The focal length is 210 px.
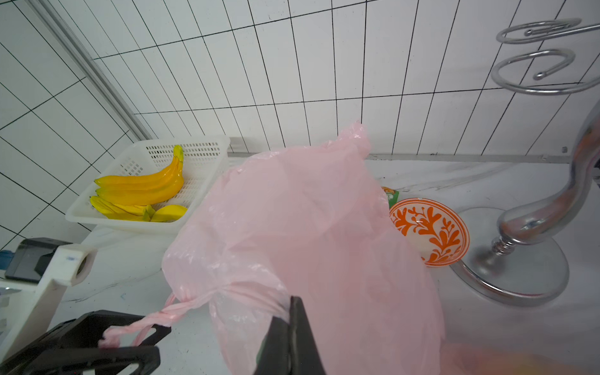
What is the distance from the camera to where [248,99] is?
0.553 meters

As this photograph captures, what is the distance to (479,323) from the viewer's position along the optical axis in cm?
30.9

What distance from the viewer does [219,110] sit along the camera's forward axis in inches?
23.53

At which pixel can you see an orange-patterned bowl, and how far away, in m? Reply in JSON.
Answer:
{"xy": [429, 232], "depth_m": 0.383}

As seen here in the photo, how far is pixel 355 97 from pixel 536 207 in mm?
342

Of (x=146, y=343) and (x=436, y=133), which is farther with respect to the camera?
(x=436, y=133)

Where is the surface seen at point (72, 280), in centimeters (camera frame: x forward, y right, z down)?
(17.9, -20.1, 7.7)

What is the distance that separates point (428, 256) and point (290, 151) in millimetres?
310

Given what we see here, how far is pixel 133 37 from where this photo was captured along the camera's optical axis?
503 mm

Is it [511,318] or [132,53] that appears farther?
[132,53]

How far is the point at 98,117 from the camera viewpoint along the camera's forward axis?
0.620 meters

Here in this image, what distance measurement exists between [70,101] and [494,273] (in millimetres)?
1004

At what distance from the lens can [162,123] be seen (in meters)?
0.685

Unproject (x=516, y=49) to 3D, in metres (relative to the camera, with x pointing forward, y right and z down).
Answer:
(0.377, 0.359, -0.214)

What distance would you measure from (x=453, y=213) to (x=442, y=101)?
231mm

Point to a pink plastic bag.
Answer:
(307,228)

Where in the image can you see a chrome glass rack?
[522, 255]

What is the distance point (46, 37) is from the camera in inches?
20.01

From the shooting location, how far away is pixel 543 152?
1.570 ft
